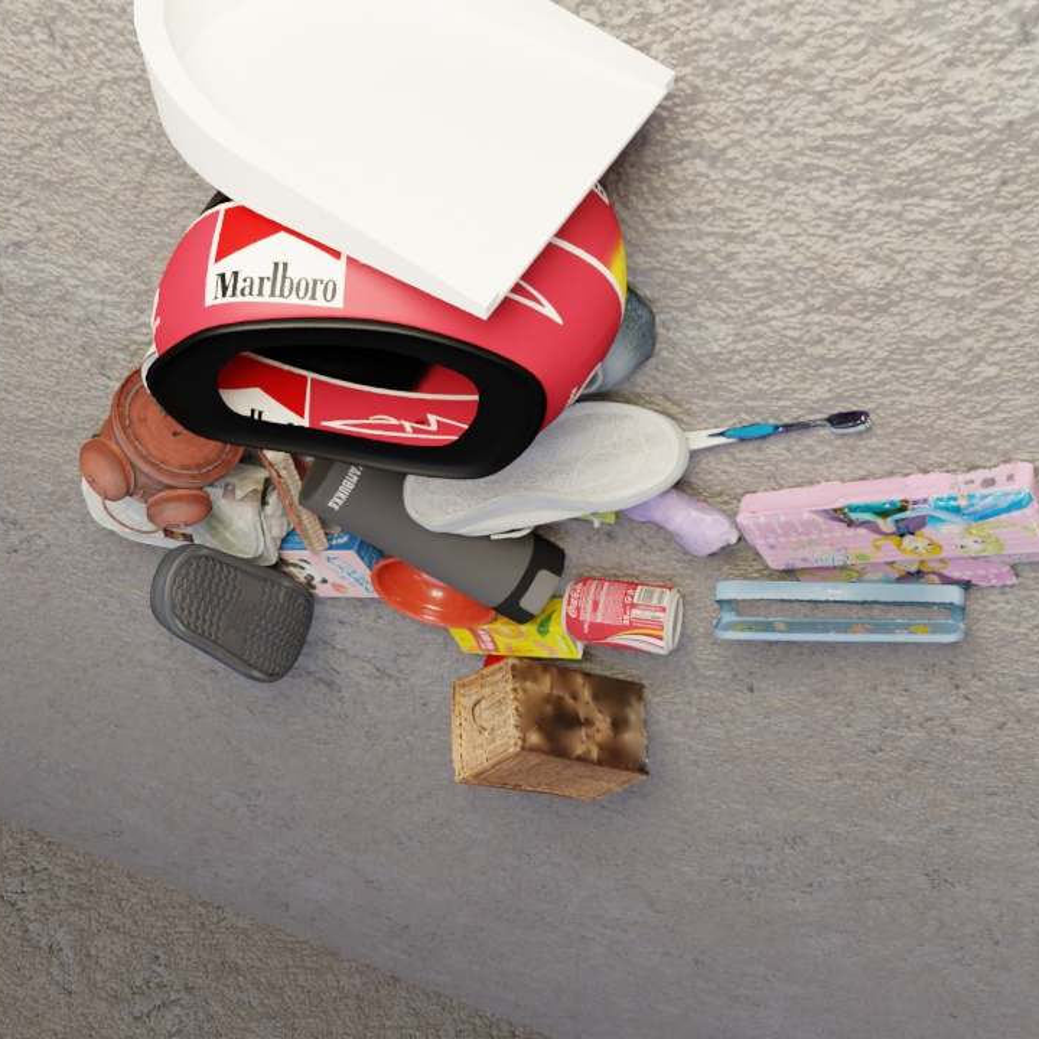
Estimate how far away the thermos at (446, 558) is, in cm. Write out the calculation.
Opposite edges: (305, 475), (557, 590)
True span across the view ≈ 25.0 cm
Span in pixels = √((557 − 305)² + (590 − 475)²) = 277 px
Focal length ≈ 1320 px
Distance = focal length × true span / span in pixels = 1320 × 25.0 / 277 = 119.1 cm
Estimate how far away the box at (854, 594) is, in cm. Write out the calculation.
Opposite edges: (719, 610), (965, 615)
True span across the view ≈ 21.2 cm
Span in pixels = √((965 − 719)² + (615 − 610)²) = 246 px
Distance = focal length × true span / span in pixels = 1320 × 21.2 / 246 = 113.8 cm
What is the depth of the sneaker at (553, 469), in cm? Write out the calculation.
Opposite edges: (404, 503), (687, 435)
True span across the view ≈ 23.9 cm
Span in pixels = √((687 − 404)² + (503 − 435)²) = 291 px
Distance = focal length × true span / span in pixels = 1320 × 23.9 / 291 = 108.4 cm
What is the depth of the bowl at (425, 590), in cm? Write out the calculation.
Opposite edges: (374, 566), (484, 625)
True span across the view ≈ 12.4 cm
Span in pixels = √((484 − 374)² + (625 − 566)²) = 125 px
Distance = focal length × true span / span in pixels = 1320 × 12.4 / 125 = 130.9 cm
